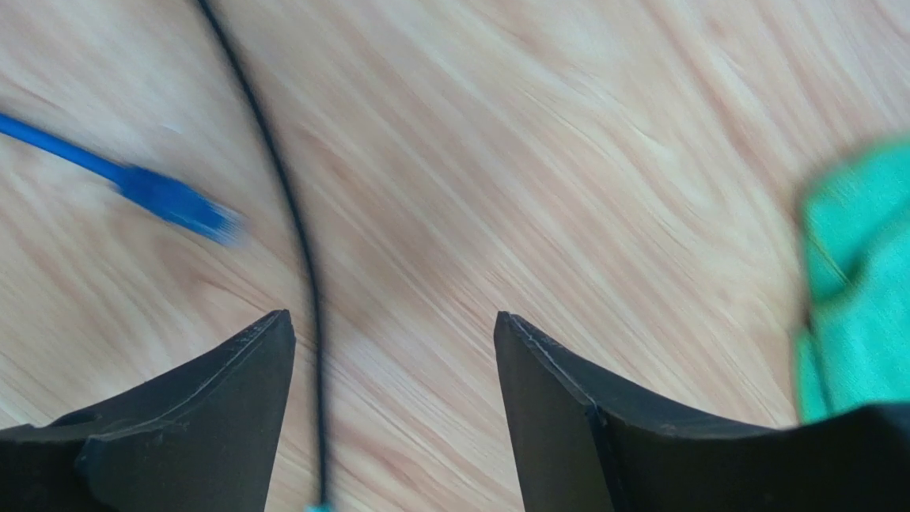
| the thin black lead located at (297,218) approach-axis distance ahead of gripper | 0.056 m |
| sideways move to the loose blue connector located at (176,205) | left: 0.078 m |
| the loose blue connector located at (176,205) forward distance from tips along the gripper's axis | 0.050 m |
| lateral gap from the fingertips to the thin black lead located at (297,218) | left: 0.038 m |
